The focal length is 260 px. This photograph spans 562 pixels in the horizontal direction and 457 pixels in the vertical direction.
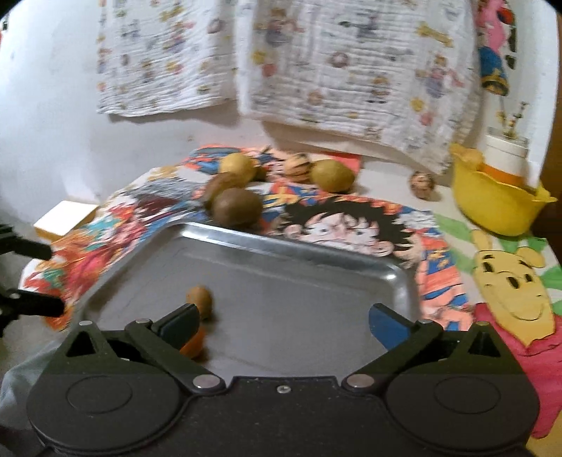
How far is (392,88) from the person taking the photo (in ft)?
1.28

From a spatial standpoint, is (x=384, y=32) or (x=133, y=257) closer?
(x=133, y=257)

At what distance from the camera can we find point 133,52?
0.47 metres

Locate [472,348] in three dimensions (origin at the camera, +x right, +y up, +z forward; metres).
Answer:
(0.063, -0.036, 0.066)

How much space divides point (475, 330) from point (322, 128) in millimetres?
473

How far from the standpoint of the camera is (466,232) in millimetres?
343

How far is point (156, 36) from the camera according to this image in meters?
0.44

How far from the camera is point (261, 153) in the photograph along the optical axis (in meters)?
0.56

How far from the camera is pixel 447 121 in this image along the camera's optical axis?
380mm

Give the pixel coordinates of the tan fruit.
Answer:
(200, 301)

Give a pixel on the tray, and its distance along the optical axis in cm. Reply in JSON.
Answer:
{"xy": [316, 281], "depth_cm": 26.2}

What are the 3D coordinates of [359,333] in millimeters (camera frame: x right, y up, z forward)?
(65, -79, 210)

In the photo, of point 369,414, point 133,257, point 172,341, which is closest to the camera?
point 369,414

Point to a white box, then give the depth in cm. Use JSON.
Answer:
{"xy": [65, 218], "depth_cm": 81.8}

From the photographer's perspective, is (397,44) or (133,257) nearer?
(133,257)

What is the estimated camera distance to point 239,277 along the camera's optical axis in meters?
0.27

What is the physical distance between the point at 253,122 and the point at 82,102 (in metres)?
0.68

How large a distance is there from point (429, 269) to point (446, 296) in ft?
0.17

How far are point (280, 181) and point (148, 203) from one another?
0.23 metres

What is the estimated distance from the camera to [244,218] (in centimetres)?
31.3
